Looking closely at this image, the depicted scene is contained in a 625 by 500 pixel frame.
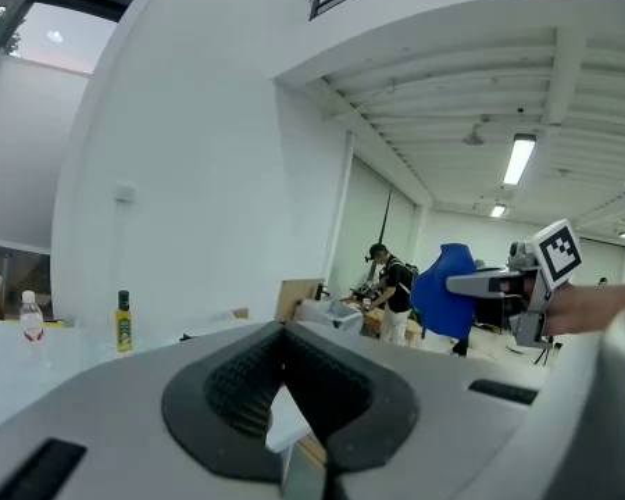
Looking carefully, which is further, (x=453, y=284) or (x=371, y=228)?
(x=371, y=228)

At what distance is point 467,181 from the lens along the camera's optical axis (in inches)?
131.09

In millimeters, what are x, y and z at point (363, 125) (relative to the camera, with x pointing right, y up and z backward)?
(667, 1510, -2304)

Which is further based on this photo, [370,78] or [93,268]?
[370,78]

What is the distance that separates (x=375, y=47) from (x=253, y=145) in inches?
42.31

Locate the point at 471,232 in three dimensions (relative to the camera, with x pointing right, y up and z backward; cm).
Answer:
(387.8, 32.0, -457.9)

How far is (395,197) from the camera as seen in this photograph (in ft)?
13.243

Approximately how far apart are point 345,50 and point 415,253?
15.540 ft

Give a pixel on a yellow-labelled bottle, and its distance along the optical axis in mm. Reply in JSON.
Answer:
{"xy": [121, 324], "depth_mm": 477}

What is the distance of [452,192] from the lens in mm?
4196

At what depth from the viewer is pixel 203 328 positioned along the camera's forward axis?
80.9 cm

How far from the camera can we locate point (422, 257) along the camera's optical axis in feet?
16.435

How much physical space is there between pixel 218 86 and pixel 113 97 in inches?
27.32

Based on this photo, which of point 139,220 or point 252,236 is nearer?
point 139,220

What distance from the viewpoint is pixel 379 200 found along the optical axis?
11.549ft

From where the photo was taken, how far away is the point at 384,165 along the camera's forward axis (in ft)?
9.869

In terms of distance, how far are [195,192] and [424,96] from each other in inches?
85.76

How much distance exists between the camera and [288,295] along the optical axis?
6.538 feet
